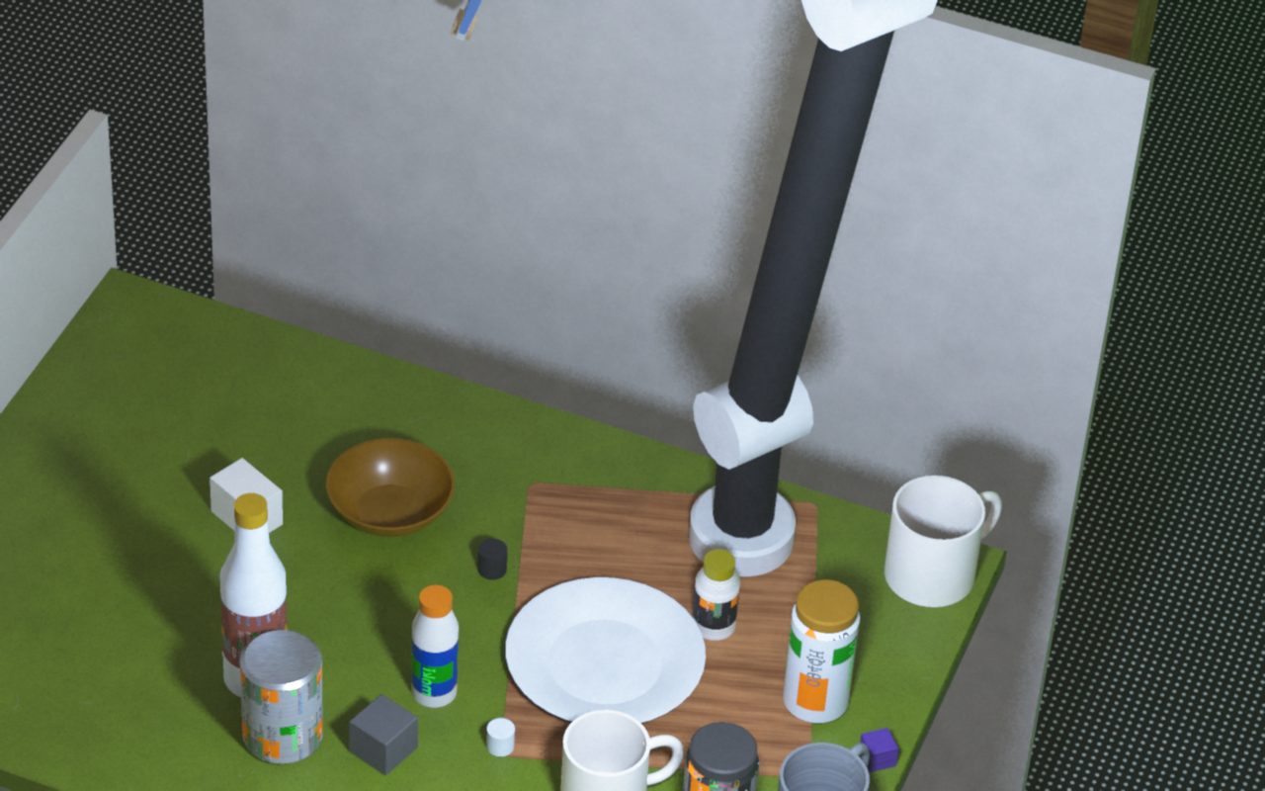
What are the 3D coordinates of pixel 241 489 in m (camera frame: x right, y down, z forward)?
(-0.378, 0.091, 3.779)

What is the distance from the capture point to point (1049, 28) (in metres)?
5.755

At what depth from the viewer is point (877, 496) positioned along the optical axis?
424.3 centimetres

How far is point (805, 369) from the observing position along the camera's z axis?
415.8cm

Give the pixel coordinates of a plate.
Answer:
[605,650]

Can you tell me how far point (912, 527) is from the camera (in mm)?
3817

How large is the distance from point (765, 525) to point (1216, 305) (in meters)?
1.715

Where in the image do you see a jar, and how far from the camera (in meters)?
(821, 652), 3.585 meters

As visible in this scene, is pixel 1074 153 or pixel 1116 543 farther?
pixel 1116 543

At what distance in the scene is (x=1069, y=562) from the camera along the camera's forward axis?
4977mm

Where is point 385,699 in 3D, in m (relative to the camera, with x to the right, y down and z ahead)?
(-0.227, 0.280, 3.599)

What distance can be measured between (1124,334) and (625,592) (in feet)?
5.582

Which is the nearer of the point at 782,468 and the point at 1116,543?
the point at 782,468

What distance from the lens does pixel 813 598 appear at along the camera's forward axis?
3.584 metres

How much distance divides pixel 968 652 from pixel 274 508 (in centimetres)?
93.0

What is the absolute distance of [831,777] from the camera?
3.552 meters

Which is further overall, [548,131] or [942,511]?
[548,131]

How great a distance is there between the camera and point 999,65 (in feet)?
12.433

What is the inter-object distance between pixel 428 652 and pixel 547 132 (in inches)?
27.77
